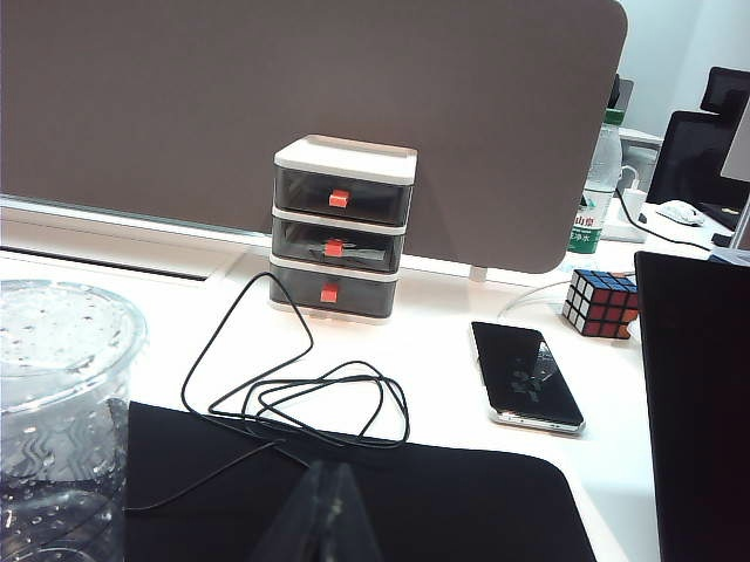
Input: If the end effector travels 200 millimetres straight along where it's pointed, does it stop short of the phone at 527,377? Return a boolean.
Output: true
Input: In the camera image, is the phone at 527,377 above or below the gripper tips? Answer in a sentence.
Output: In the camera image, the phone at 527,377 is above the gripper tips.
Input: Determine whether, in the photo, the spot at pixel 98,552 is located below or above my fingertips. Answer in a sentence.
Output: The spot at pixel 98,552 appears below the fingertips in the photo.
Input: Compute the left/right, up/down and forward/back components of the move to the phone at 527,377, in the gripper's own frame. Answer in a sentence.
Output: Measured from the fingertips in the gripper's frame, the phone at 527,377 lies 5.1 inches right, 9.3 inches down and 11.6 inches forward.
